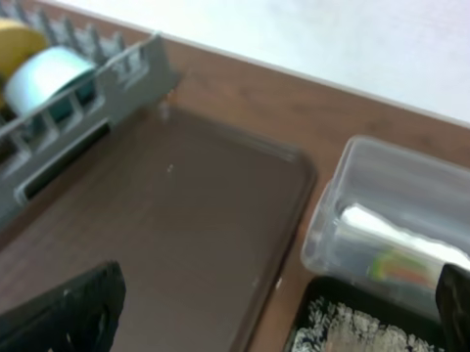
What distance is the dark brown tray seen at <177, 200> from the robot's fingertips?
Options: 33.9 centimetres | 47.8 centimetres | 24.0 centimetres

33.9 centimetres

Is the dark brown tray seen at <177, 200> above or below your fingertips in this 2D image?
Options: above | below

above

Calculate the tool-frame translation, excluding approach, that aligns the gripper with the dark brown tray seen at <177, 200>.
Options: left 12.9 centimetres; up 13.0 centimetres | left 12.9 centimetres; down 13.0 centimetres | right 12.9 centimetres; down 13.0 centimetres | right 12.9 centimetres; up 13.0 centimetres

left 12.9 centimetres; down 13.0 centimetres

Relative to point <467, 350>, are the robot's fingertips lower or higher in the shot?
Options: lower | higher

higher

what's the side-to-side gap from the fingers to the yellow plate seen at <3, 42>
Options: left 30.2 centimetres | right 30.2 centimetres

left 30.2 centimetres

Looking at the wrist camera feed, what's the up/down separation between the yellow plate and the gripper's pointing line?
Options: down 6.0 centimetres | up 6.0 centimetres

up 6.0 centimetres

